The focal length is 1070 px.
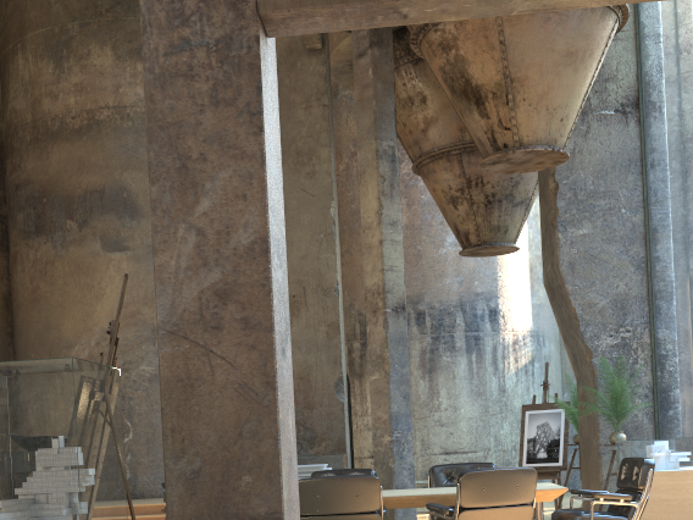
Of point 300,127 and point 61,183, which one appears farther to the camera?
point 61,183

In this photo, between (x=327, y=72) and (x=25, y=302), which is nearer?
(x=327, y=72)

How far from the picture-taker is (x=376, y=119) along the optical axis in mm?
11922

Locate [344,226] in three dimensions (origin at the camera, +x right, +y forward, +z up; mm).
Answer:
(-38, 19648, 572)

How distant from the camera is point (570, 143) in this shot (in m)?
12.1

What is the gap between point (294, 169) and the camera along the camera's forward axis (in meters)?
12.8

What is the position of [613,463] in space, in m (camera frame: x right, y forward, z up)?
(2.74, 10.93, -2.07)

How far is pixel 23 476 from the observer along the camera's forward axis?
4661cm

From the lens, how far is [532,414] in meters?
14.7

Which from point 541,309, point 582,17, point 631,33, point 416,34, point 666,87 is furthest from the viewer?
point 666,87

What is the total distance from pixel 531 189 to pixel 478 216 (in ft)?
2.61

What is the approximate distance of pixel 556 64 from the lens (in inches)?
392

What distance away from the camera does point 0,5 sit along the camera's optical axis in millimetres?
21594

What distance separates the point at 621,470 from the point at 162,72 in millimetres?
4996

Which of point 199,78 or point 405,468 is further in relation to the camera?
point 405,468

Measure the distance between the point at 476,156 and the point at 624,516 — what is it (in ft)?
23.7

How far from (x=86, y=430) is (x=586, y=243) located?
142 ft

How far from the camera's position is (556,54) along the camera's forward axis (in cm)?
992

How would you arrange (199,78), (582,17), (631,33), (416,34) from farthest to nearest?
(631,33)
(416,34)
(582,17)
(199,78)

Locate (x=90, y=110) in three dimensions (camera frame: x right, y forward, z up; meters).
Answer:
(-4.61, 19.93, 2.64)

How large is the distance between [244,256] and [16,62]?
16.7m

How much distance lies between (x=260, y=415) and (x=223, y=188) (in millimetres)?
1181

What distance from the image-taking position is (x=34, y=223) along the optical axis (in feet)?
66.0
